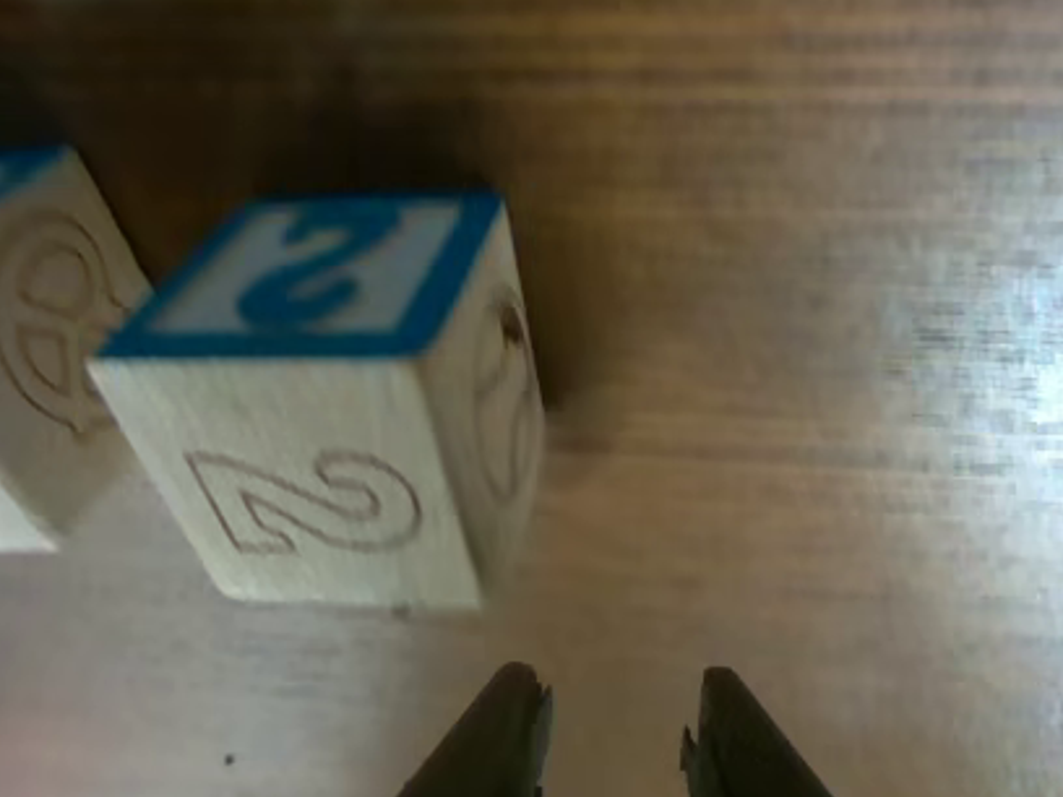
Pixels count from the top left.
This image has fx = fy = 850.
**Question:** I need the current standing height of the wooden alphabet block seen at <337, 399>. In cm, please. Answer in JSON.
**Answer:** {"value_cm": 3.2}

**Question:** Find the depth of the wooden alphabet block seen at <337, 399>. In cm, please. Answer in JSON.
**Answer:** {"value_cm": 6.6}

